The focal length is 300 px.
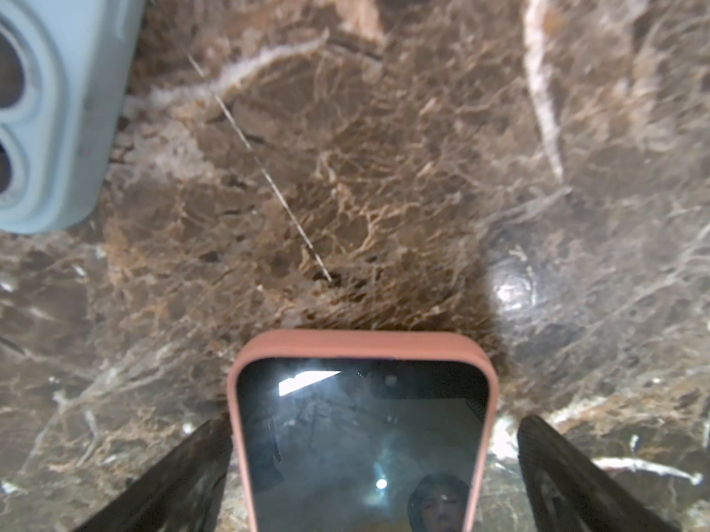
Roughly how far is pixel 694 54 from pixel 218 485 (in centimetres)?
16.5

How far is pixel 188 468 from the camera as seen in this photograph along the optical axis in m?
0.082

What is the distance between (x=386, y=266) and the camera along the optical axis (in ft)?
0.268

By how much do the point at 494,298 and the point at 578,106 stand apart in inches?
1.91

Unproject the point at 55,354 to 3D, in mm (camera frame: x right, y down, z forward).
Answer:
(-89, 25, 96)

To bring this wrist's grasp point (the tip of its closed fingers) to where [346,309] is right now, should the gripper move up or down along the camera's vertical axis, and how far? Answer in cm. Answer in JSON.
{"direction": "up", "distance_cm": 3.8}

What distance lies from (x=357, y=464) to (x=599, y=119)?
0.110 metres

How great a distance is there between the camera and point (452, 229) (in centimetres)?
7.7

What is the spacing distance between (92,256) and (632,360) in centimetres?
16.0

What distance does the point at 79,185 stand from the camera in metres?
0.072

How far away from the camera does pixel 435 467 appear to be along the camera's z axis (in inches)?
3.57

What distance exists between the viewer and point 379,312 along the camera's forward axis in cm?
8.7

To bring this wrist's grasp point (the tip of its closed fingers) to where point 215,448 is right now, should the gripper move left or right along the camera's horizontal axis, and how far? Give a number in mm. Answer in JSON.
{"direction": "left", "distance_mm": 48}

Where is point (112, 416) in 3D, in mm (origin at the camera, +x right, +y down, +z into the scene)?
(-78, 46, 103)

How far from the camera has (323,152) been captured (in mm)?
73

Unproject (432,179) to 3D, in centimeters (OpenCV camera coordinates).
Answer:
(2.0, -2.0, 7.3)

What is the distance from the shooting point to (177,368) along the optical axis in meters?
0.096

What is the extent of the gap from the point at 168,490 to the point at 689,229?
0.147 meters

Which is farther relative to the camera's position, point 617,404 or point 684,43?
point 617,404

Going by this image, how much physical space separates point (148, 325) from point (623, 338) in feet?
0.464

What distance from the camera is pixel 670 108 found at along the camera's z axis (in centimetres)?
6.5

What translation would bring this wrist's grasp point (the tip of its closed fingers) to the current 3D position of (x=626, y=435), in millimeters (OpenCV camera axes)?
(89, 5, 3)

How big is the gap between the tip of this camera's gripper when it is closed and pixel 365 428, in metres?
0.010

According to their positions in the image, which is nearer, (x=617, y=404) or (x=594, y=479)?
(x=594, y=479)
